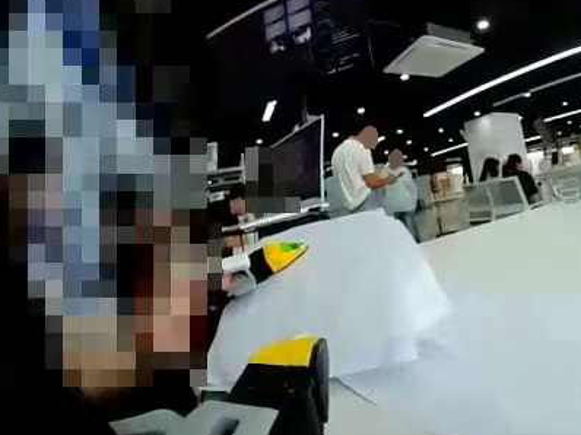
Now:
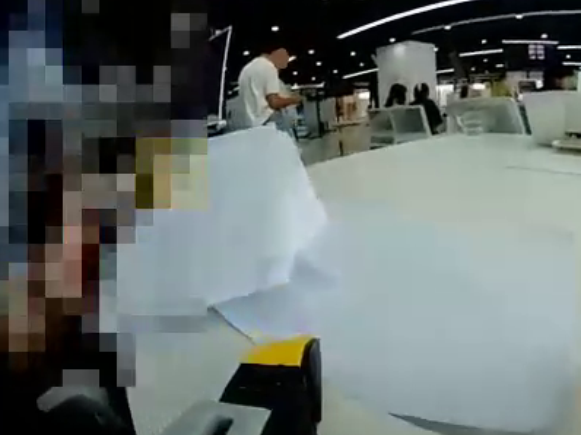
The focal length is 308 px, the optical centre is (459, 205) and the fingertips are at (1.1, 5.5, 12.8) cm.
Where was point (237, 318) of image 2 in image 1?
[364, 390]
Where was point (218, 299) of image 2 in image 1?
[342, 372]
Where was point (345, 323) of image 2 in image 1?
[471, 393]
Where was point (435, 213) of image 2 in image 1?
[544, 287]
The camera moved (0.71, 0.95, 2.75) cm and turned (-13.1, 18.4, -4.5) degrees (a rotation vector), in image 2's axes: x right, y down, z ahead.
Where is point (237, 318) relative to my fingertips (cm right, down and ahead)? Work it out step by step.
In image 1: (364, 390)
Lens distortion: too large to triangulate
Depth ~ 14.5 cm
Right of the camera ~ -13.8 cm
Down from the camera ~ 7.1 cm
Offset = (right, down, depth) - fingertips = (-13.8, 7.1, 14.5) - (1.1, 5.5, 12.8) = (-14.9, 1.6, 1.7) cm
Between the fingers? no
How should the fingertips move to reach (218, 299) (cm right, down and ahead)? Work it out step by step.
In image 1: (342, 372)
Lens distortion: too large to triangulate
Depth ~ 15.9 cm
Right of the camera ~ -16.8 cm
Down from the camera ~ 6.6 cm
Offset = (right, down, depth) - fingertips = (-16.8, 6.6, 15.9) - (1.1, 5.5, 12.8) = (-17.9, 1.1, 3.1) cm
Between the fingers? no
